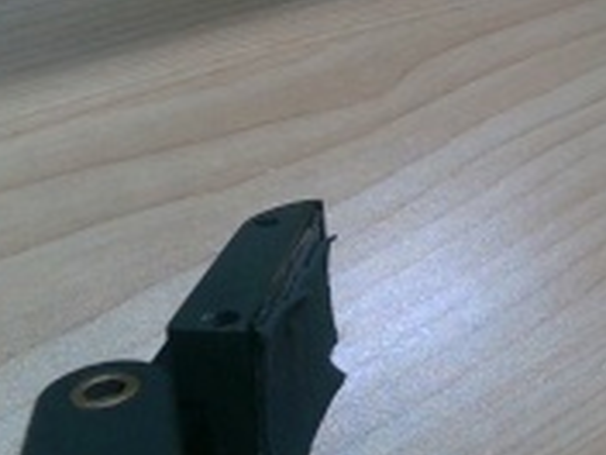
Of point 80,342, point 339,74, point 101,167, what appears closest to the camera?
point 80,342

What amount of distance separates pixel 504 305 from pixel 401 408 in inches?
1.28

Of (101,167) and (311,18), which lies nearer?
(101,167)

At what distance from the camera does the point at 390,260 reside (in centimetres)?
15.4

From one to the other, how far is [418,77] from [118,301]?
0.088 m

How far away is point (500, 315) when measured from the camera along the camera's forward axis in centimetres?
14.9

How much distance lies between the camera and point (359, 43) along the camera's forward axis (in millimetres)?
186

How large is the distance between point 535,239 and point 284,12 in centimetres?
8.2

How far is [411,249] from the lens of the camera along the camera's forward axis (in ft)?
0.510

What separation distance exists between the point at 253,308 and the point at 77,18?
0.118 metres

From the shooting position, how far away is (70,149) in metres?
0.160

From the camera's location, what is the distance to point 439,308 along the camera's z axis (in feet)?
0.488

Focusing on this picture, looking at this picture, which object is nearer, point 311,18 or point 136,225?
point 136,225

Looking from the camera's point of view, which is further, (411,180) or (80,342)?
(411,180)

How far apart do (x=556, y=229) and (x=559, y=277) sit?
0.50 inches

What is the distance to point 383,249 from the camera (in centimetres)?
15.5

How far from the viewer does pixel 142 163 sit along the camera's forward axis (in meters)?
0.160

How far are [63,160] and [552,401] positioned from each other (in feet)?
0.351

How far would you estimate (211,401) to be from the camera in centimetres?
8.1

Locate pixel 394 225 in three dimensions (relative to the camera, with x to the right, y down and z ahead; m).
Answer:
(0.020, 0.000, 0.158)

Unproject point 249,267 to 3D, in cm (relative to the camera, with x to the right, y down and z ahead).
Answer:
(-0.6, 0.5, 9.3)

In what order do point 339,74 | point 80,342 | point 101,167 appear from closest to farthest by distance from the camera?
point 80,342, point 101,167, point 339,74

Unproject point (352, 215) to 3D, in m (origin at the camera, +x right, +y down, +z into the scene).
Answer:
(0.011, -0.002, 0.159)
